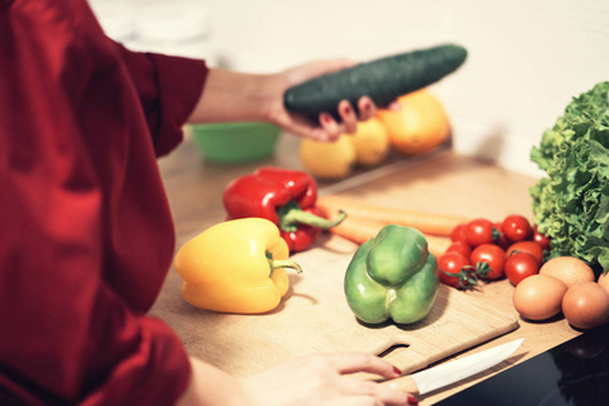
Can u tell how long the red bell pepper located at (280, 203) is
13 cm.
Ignore everything else; how wide is the green cucumber located at (375, 80)?
5 cm.
Q: distance between the knife located at (454, 370) and the yellow bell pepper located at (236, 267)?
25 cm.
Which object has the greater depth, the yellow bell pepper located at (236, 267) or the carrot located at (394, 215)?
The carrot.
